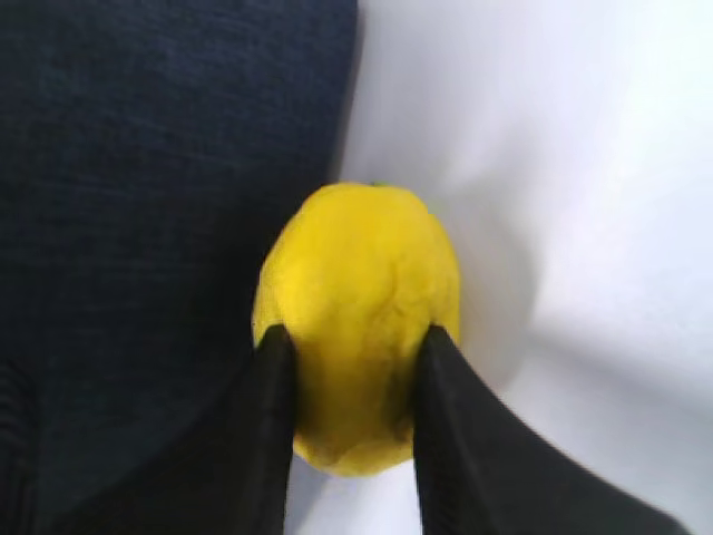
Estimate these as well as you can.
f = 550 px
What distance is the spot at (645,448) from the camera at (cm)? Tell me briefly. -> 11.9 cm or so.
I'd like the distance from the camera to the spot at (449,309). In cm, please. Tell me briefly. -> Its depth is about 12.3 cm.
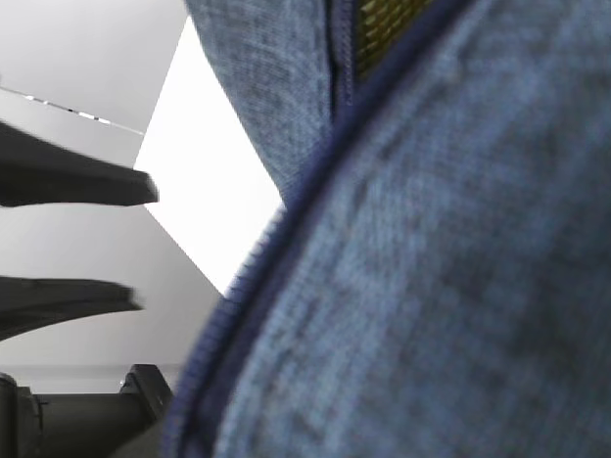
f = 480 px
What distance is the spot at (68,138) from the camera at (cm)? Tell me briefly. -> 81.1 cm or so.
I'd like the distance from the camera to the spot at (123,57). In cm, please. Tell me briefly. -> Its depth is about 72.0 cm.
